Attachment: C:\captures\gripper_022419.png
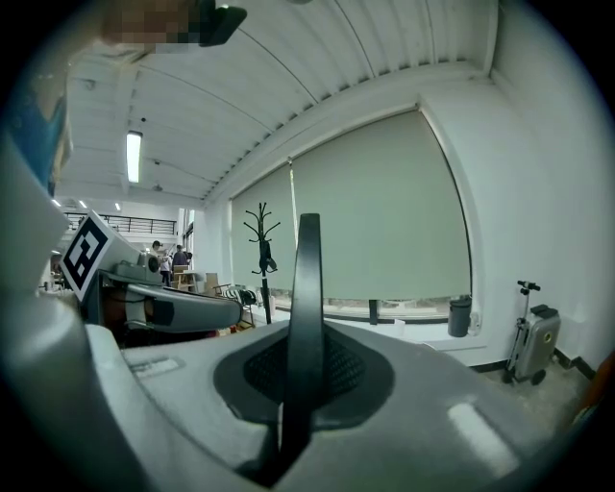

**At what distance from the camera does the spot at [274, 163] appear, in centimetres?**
205 cm

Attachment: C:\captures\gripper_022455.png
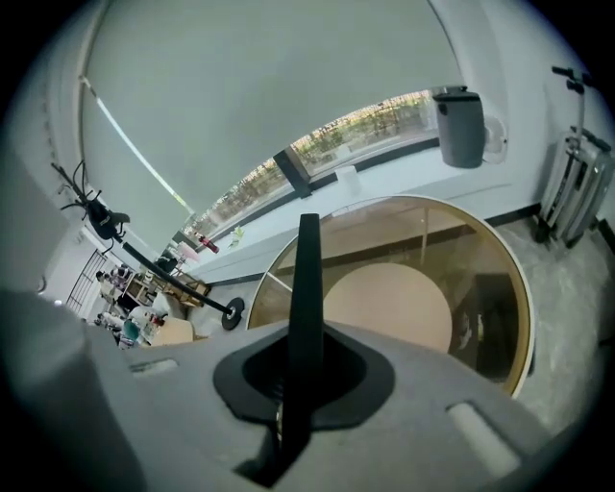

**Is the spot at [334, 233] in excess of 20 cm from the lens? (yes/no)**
yes

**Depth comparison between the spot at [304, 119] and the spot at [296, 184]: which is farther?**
the spot at [296, 184]

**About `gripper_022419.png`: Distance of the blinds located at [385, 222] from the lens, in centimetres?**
130 cm

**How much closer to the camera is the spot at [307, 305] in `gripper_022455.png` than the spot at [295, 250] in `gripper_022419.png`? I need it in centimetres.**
182 cm

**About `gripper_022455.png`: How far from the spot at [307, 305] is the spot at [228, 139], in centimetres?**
84 cm

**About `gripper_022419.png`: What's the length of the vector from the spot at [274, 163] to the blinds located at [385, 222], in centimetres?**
181 cm

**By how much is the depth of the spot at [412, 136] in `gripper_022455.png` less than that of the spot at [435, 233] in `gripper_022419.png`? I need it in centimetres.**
45 cm

